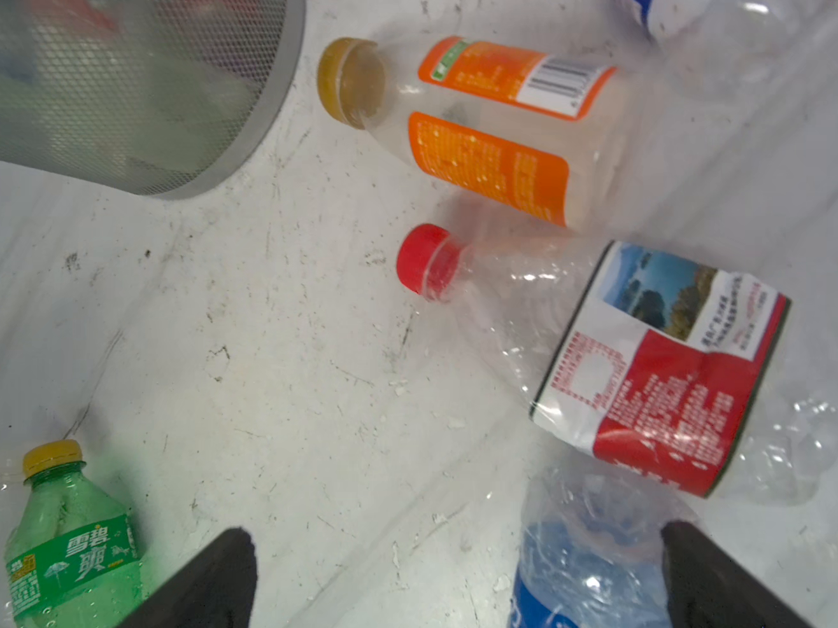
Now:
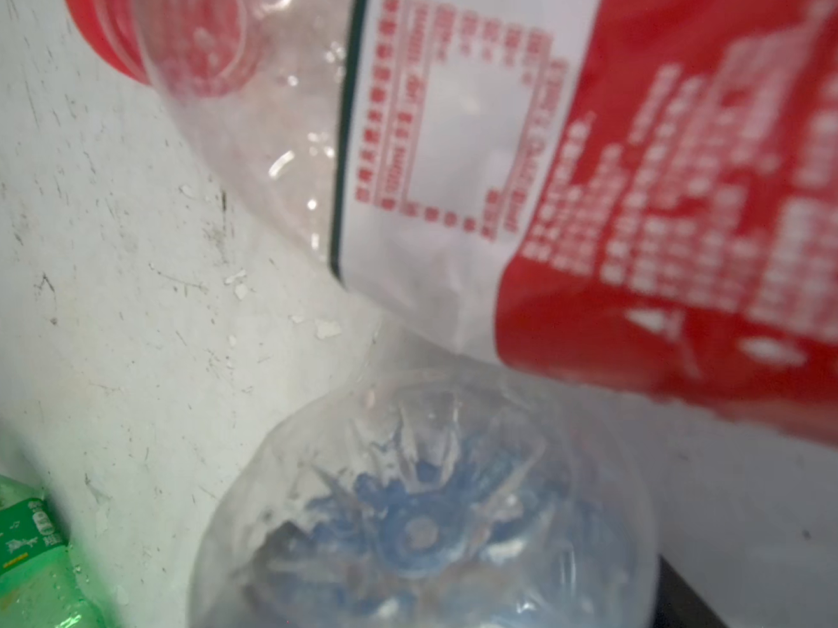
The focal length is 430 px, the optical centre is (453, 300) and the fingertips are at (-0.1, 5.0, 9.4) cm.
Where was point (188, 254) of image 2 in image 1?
[365, 361]
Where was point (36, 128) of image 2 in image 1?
[264, 259]
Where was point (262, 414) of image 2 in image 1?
[392, 469]
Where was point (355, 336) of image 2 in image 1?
[474, 430]
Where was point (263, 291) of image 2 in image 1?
[416, 393]
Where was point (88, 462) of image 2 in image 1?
[202, 489]
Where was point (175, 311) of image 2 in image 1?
[341, 393]
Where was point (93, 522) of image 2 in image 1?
[183, 539]
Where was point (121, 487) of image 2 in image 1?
[232, 512]
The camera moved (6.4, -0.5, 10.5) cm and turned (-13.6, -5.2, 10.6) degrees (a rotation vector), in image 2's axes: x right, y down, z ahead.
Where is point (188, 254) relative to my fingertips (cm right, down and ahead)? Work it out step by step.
Match in image 1: (365, 361)
Lens distortion: small
With the camera's turn undone = (365, 361) rotated by (13.6, 5.2, -10.6) degrees = (409, 270)
Disparity in x = 409 − 188 = 221 px
Pixels from centre = 409 − 453 = -44 px
Depth = (focal length × move right − pixels from centre × move ahead) / disparity = (430 × 6.4 − (-44) × 10.5) / 221 = (2752 − (-462)) / 221 = 3214 / 221 = 14.5 cm
Right of the camera ≈ -8.9 cm
Down from the camera ≈ -1.4 cm
Offset = (right, down, depth) − fingertips = (-8.9, -1.4, 14.5) − (-0.1, 5.0, 9.4) = (-8.8, -6.4, 5.1) cm
If I closed now, would that point be between the fingertips? no
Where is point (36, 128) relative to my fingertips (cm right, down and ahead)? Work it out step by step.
Match in image 1: (264, 259)
Lens distortion: small
With the camera's turn undone = (264, 259) rotated by (13.6, 5.2, -10.6) degrees = (288, 189)
Disparity in x = 288 − 36 = 252 px
Pixels from centre = 288 − 453 = -165 px
Depth = (focal length × move right − pixels from centre × move ahead) / disparity = (430 × 6.4 − (-165) × 10.5) / 252 = (2752 − (-1732.5)) / 252 = 4484.5 / 252 = 17.8 cm
Right of the camera ≈ -17.3 cm
Down from the camera ≈ -6.7 cm
Offset = (right, down, depth) − fingertips = (-17.3, -6.7, 17.8) − (-0.1, 5.0, 9.4) = (-17.2, -11.7, 8.4) cm
If I closed now, would that point be between the fingertips? no
